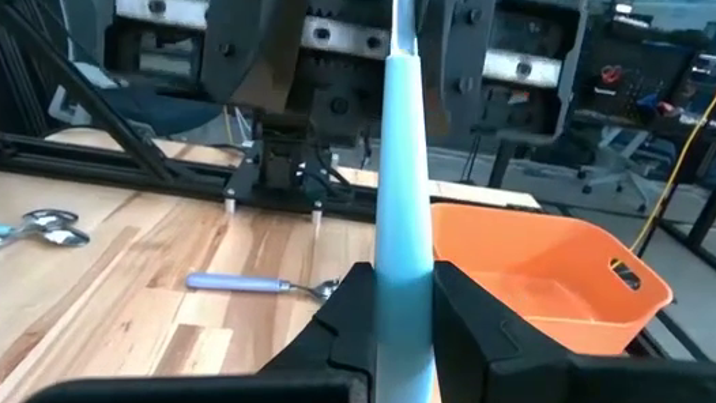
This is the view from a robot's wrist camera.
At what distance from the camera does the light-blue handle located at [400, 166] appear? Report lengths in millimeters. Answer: I'd estimate 101 mm.
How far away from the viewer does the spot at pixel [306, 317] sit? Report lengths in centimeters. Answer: Roughly 38.5 cm from the viewpoint.
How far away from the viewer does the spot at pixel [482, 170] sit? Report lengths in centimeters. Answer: Somewhere near 329.3 cm.
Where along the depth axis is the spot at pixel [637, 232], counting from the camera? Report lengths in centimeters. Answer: That's 291.2 cm.
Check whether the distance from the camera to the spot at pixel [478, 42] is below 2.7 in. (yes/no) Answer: No.
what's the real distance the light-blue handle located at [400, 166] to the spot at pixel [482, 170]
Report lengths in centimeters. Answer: Close to 332.8 cm.
